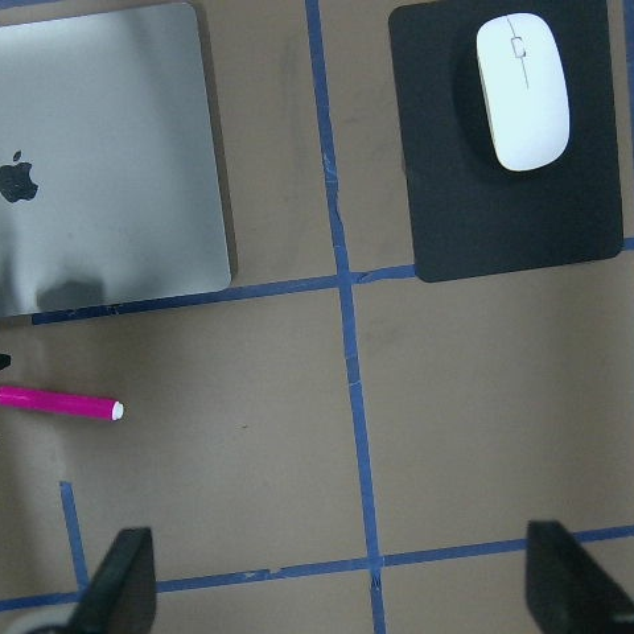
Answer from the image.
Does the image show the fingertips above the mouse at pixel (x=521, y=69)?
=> no
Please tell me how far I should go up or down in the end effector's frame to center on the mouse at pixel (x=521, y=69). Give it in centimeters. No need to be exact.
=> up: 20 centimeters
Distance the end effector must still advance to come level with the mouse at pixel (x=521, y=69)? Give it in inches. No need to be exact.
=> 12 inches
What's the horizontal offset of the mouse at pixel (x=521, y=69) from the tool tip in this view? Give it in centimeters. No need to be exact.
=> right: 15 centimeters
